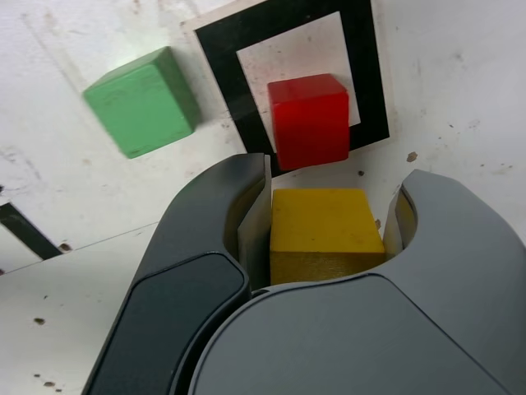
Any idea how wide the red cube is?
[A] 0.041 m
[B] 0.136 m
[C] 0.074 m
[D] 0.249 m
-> [A] 0.041 m
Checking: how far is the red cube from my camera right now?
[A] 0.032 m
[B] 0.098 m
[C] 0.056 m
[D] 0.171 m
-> [D] 0.171 m
